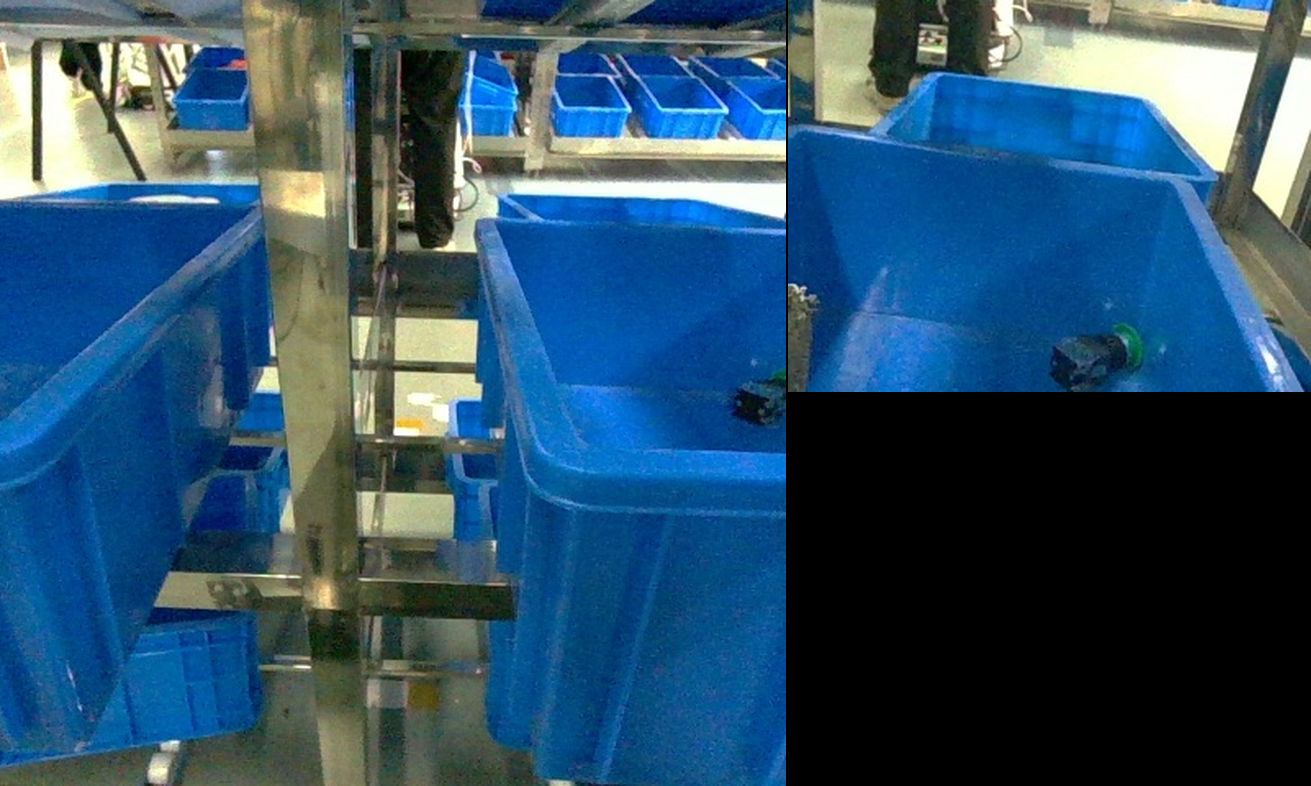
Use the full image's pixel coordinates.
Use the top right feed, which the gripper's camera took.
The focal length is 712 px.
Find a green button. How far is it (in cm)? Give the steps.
Location: (1097, 357)
Opposite edges: (1091, 336), (1103, 383)
Apparent size = √((1103 − 1091)² + (383 − 336)²) = 49 px
Actual size ≈ 4.0 cm
Distance from the camera = focal length × actual size ÷ apparent size = 712 × 4.0 ÷ 49 = 58.1 cm
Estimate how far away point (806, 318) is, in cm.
9.9
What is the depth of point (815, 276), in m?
0.640
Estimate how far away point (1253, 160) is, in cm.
103.6
